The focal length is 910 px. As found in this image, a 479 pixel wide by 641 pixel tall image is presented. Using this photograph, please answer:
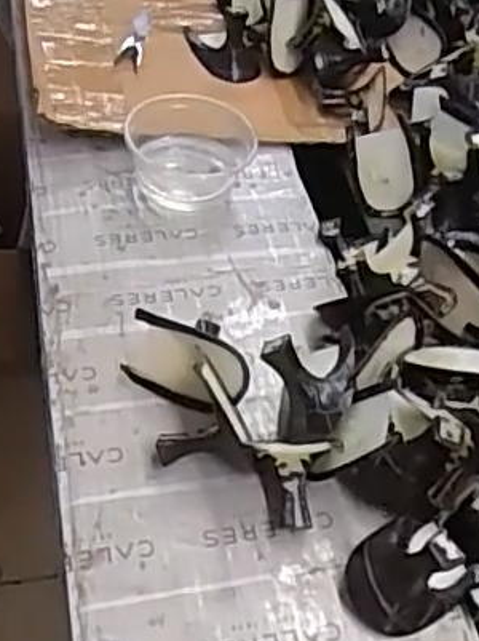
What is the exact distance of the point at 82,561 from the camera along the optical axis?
46.6cm

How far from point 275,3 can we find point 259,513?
0.44m

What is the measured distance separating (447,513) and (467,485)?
18 millimetres

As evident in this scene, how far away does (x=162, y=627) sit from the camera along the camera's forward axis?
0.45 meters

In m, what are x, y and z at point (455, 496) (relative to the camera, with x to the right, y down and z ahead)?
(0.113, 0.091, 0.490)

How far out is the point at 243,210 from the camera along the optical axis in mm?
636

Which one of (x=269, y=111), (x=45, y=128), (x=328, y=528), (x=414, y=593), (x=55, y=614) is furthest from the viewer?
(x=55, y=614)

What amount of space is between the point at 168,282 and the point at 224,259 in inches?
1.74

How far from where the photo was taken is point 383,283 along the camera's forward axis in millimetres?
539

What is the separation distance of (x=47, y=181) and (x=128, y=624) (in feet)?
1.08

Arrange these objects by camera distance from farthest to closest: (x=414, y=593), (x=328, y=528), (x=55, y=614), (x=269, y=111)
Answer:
(x=55, y=614), (x=269, y=111), (x=328, y=528), (x=414, y=593)

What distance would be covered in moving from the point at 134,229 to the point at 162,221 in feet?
0.07

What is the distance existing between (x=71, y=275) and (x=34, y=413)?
85.7cm

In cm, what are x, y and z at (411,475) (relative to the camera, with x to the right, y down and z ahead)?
(9.0, 8.1, 49.0)

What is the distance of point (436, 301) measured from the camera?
20.82 inches

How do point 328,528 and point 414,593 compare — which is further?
point 328,528

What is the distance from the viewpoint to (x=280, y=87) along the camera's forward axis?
73.4cm

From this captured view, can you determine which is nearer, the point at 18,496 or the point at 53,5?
the point at 53,5

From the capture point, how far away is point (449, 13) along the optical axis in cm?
76.8

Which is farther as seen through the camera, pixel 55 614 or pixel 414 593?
pixel 55 614

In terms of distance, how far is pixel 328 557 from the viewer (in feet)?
1.59

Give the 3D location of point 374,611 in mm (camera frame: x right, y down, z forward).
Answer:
(67, 144, 467)

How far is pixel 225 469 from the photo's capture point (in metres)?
0.51
